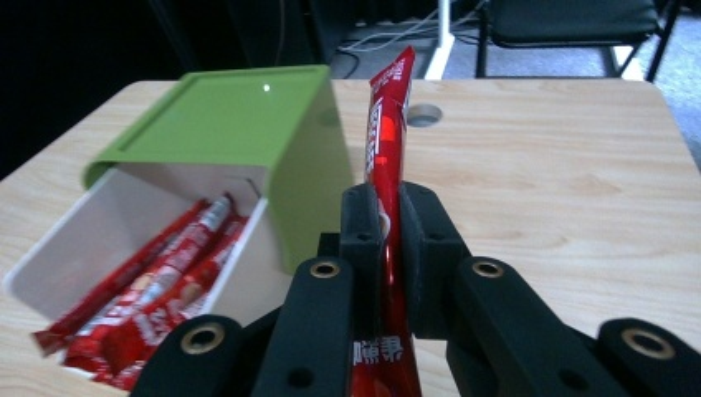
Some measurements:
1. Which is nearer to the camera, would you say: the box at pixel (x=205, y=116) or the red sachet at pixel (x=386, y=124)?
red sachet
